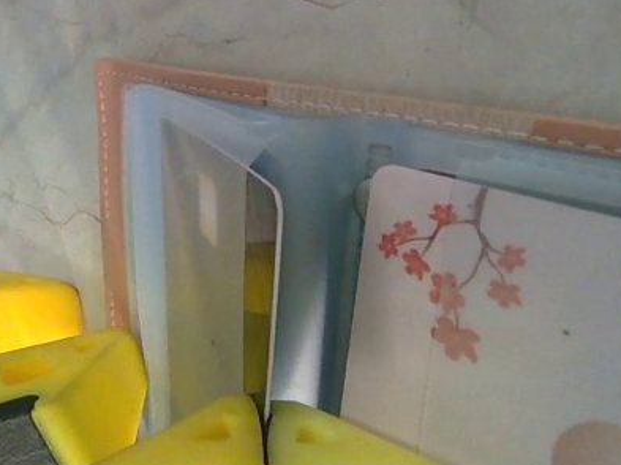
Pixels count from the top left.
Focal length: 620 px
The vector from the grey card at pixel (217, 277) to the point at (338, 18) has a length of 51 millimeters.
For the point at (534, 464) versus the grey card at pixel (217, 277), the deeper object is the grey card at pixel (217, 277).
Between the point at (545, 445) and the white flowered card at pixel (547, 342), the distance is 14 millimeters.
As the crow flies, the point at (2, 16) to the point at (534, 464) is 176 millimeters.
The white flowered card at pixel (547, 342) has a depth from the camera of 80 millimeters.
